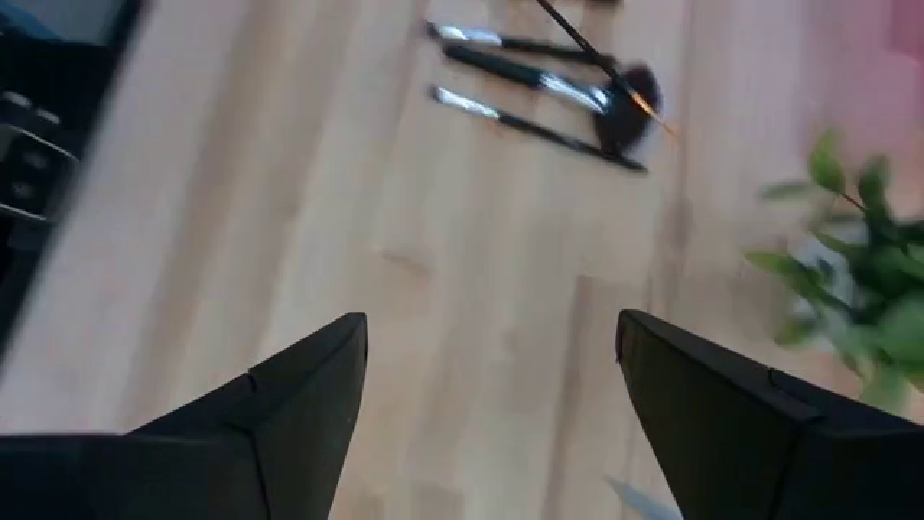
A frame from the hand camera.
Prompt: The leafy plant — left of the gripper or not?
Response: no

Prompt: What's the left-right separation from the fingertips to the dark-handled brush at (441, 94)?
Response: 23 millimeters left

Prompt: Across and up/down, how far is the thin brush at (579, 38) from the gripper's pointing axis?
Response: 71 millimeters right and 83 millimeters up

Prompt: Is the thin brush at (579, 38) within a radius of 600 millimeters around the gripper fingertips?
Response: yes

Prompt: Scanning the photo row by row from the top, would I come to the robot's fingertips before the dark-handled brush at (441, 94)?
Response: no

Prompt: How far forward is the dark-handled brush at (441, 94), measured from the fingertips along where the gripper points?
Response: 236 millimeters

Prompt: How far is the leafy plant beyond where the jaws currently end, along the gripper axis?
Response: 81 millimeters

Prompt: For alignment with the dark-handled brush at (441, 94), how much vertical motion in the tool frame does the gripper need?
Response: 47 millimeters up

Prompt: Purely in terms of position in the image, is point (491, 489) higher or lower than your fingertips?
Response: lower

